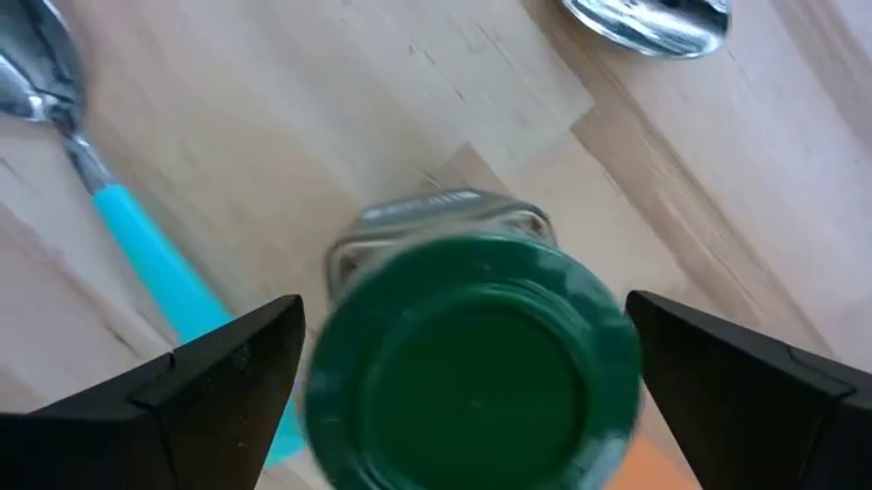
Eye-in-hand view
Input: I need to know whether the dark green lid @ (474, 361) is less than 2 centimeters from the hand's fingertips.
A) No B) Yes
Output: A) No
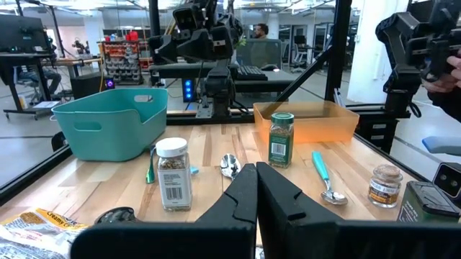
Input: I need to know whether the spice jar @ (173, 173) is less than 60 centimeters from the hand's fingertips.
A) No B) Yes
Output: B) Yes
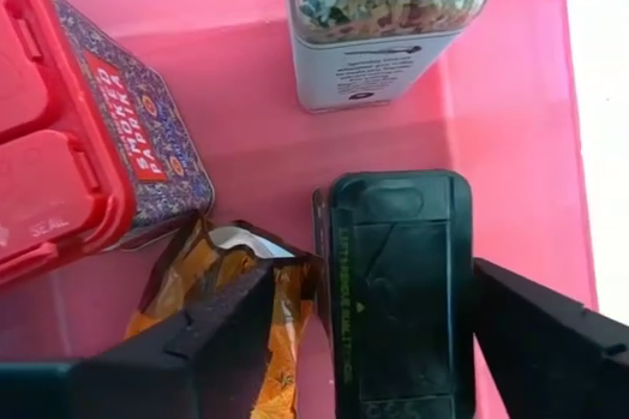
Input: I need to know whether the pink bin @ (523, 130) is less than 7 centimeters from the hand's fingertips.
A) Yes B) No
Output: B) No
